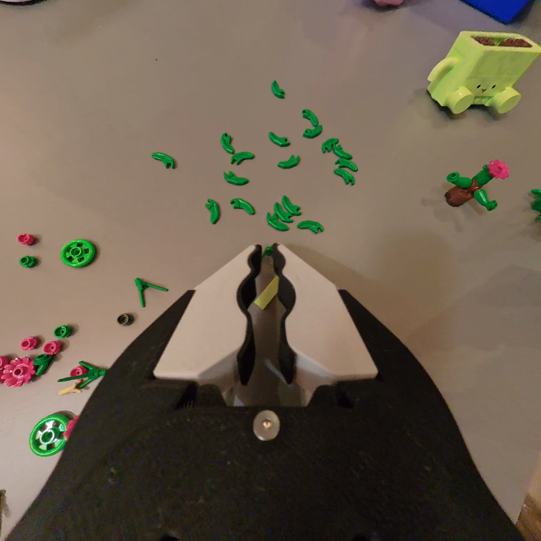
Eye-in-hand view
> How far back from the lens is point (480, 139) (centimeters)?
21.5 centimeters
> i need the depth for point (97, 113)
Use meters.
0.176 meters
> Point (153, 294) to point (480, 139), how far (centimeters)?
31.6 centimeters
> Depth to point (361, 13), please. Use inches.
9.7 inches
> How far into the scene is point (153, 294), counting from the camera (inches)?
5.7 inches
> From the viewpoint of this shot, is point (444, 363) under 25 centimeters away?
Yep
